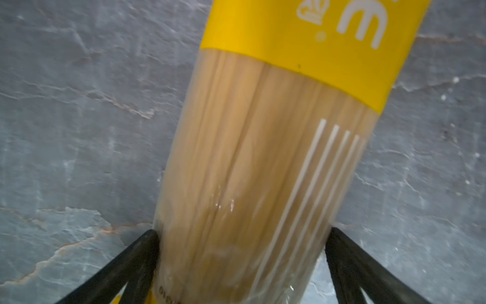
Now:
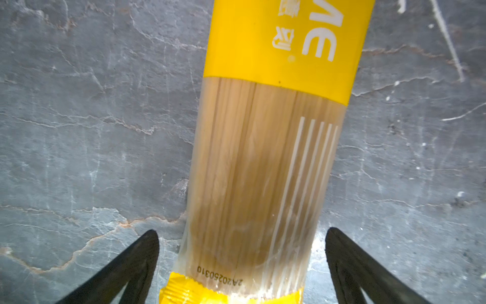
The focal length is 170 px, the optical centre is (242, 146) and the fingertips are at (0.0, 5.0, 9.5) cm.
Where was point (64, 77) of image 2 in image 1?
[35, 31]
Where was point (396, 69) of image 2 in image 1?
[457, 62]
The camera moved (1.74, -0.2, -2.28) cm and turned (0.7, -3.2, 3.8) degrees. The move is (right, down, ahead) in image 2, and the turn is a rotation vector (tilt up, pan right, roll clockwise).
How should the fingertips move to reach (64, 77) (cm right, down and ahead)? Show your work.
Same point in image 1: (35, 31)
Lens distortion: small
Corrected for the turn = (35, 31) rotated by (-0.7, 3.2, -3.8) degrees = (52, 54)
Parallax in y = 54 − 77 = -23 px
Pixels from centre = 54 − 146 = -92 px
Depth = (focal length × move down − pixels from centre × move ahead) / parallax = (170 × (-0.2) − (-92) × (-2.28)) / (-23) = (-34 − 209.76) / (-23) = -243.76 / (-23) = 10.6 cm
Right of the camera ≈ -11.1 cm
Down from the camera ≈ -4.0 cm
Offset = (right, down, depth) − fingertips = (-11.1, -4.0, 10.6) − (0.0, 5.0, 9.5) = (-11.1, -9.0, 1.1) cm
Between the fingers? no
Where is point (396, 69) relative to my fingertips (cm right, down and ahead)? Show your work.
Same point in image 1: (457, 62)
Lens distortion: small
Corrected for the turn = (457, 62) rotated by (-0.7, 3.2, -3.8) degrees = (475, 43)
Parallax in x = 475 − 396 = 79 px
Pixels from centre = 475 − 242 = 233 px
Depth = (focal length × move right − pixels from centre × move ahead) / parallax = (170 × 1.74 − 233 × (-2.28)) / 79 = (295.8 − (-531.24)) / 79 = 827.04 / 79 = 10.5 cm
Right of the camera ≈ 9.5 cm
Down from the camera ≈ -4.4 cm
Offset = (right, down, depth) − fingertips = (9.5, -4.4, 10.5) − (0.0, 5.0, 9.5) = (9.5, -9.4, 1.0) cm
Between the fingers? no
